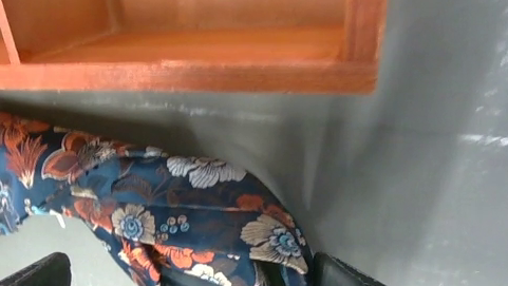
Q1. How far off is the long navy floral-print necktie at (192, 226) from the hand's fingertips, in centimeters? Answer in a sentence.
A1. The straight-line distance between the gripper tips and the long navy floral-print necktie at (192, 226) is 1.4 centimeters.

